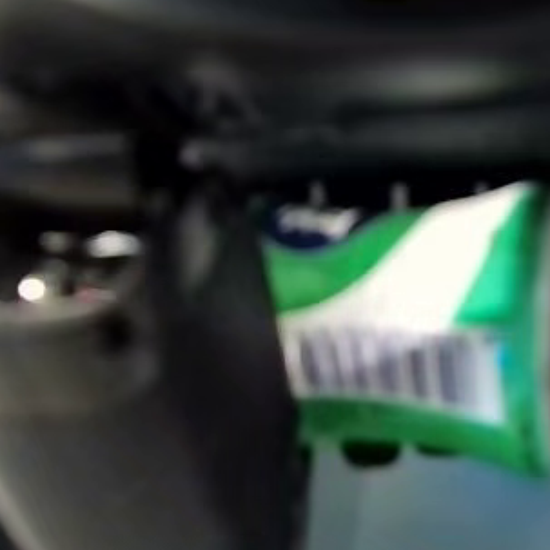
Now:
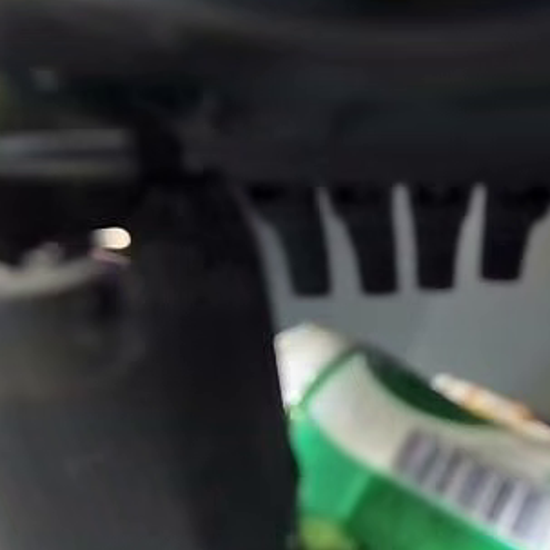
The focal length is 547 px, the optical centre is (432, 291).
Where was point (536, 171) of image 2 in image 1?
on the gripper
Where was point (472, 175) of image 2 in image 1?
on the gripper
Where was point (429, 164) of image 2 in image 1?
on the gripper
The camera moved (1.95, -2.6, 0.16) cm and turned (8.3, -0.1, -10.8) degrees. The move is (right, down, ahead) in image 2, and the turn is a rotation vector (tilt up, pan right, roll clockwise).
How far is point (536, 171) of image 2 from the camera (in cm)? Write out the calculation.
Match in image 1: it moves with the camera, so can't triangulate
Depth by eye: about 6.6 cm
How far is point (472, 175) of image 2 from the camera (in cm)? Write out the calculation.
Match in image 1: it moves with the camera, so can't triangulate
Depth by eye: about 6.6 cm
